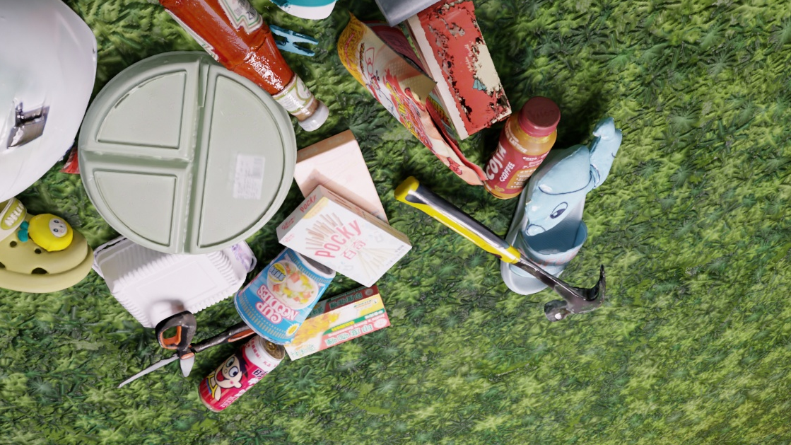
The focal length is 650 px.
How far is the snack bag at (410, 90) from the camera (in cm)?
62.2
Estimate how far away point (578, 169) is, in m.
0.762
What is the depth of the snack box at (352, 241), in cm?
80.8
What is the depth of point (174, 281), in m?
0.764
